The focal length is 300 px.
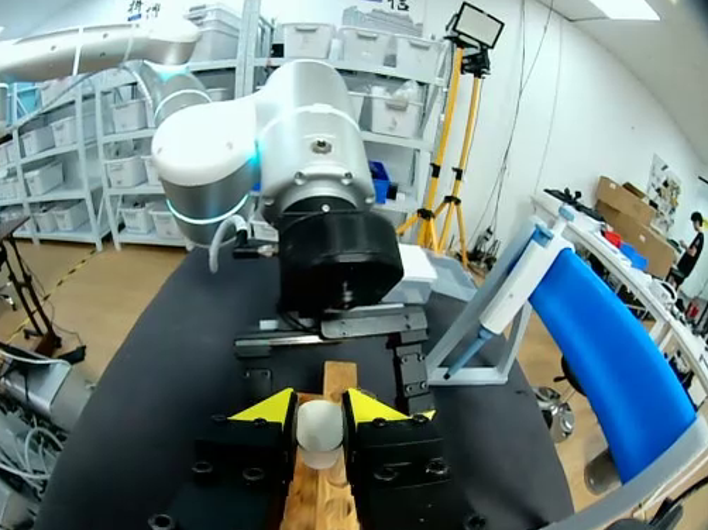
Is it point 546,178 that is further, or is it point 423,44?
point 546,178

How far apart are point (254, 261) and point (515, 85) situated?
2.51 m

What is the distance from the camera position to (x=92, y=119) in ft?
4.86

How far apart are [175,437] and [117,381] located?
0.455ft

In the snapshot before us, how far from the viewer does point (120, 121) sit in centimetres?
144.4

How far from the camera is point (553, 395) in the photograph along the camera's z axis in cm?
127.9

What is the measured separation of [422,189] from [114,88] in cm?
242.7

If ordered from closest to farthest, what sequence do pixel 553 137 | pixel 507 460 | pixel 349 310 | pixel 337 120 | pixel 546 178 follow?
pixel 349 310, pixel 337 120, pixel 507 460, pixel 553 137, pixel 546 178

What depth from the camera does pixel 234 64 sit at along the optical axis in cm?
134.4

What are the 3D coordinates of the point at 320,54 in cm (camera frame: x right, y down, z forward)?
(-15.0, -120.3, 137.6)

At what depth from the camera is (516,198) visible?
2.40 meters

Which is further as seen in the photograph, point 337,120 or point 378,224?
point 337,120

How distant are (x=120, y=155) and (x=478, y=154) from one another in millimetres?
3043

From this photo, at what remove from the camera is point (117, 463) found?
0.21m

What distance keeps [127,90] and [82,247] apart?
1453 millimetres

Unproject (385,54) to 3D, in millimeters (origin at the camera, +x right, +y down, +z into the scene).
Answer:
(220, -1235, 1421)

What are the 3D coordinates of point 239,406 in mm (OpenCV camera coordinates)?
(-146, 183, 332)

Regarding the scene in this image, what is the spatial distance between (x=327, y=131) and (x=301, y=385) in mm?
320

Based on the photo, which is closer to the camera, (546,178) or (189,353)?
(189,353)

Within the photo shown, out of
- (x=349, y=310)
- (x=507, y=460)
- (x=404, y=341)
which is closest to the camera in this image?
(x=349, y=310)

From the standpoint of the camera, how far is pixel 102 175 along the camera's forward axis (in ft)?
5.10

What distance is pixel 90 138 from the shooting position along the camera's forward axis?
1.52m

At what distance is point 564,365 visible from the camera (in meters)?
1.05
